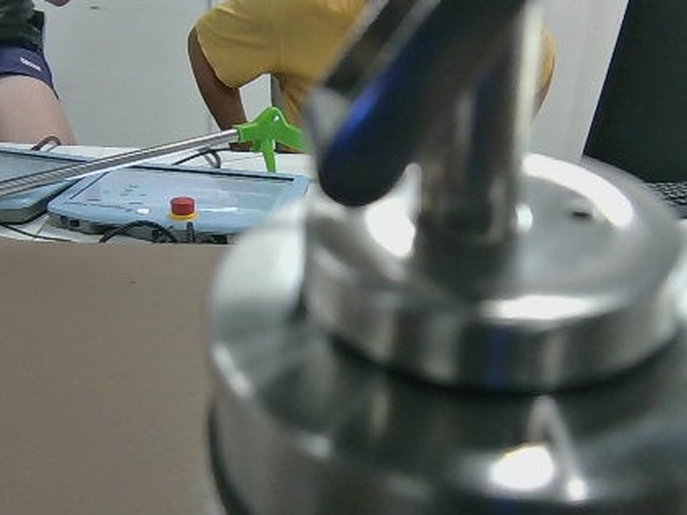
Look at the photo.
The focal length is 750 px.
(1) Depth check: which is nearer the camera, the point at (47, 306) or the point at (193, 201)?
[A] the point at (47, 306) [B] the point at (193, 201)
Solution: A
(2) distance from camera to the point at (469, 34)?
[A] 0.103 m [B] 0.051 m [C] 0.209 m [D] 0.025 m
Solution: A
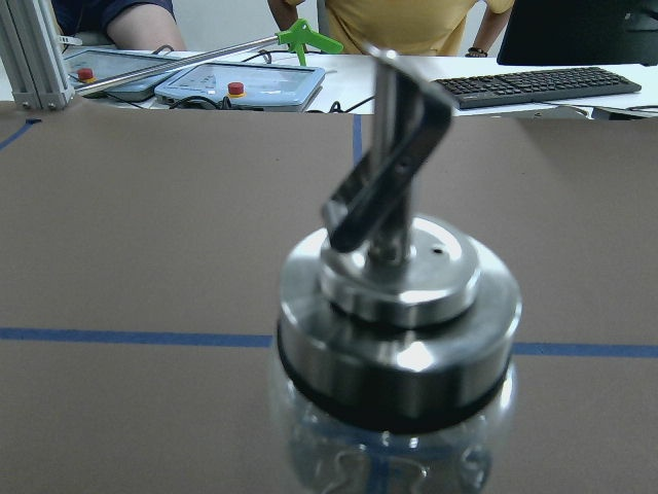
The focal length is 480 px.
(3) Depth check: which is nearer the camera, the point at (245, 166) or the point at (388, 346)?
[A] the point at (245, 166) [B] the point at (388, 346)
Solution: B
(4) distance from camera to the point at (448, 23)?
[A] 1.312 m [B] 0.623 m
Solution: A
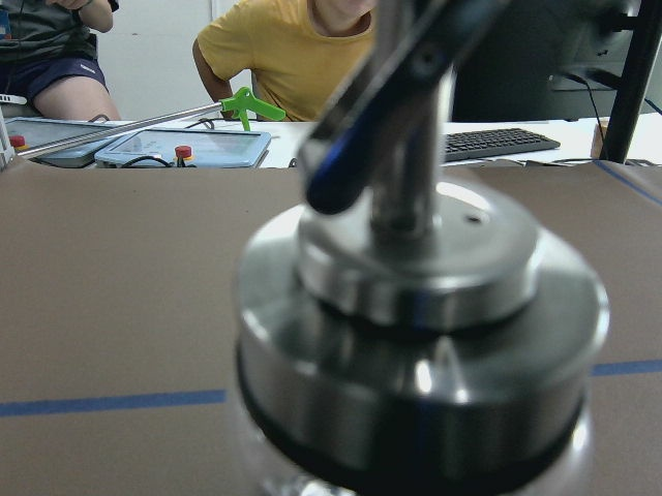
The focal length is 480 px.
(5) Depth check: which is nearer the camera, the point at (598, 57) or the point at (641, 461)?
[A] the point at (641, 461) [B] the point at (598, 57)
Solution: A
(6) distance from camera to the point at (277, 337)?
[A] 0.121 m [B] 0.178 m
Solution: A
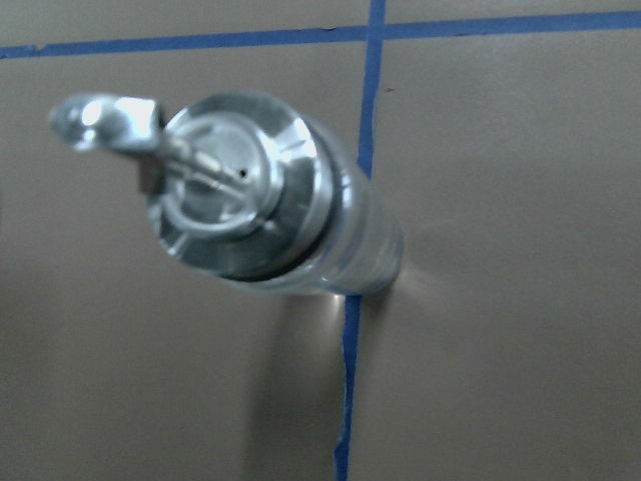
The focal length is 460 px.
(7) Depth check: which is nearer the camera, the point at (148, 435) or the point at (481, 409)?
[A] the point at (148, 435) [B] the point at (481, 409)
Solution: B
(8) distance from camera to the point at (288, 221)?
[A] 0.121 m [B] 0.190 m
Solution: A
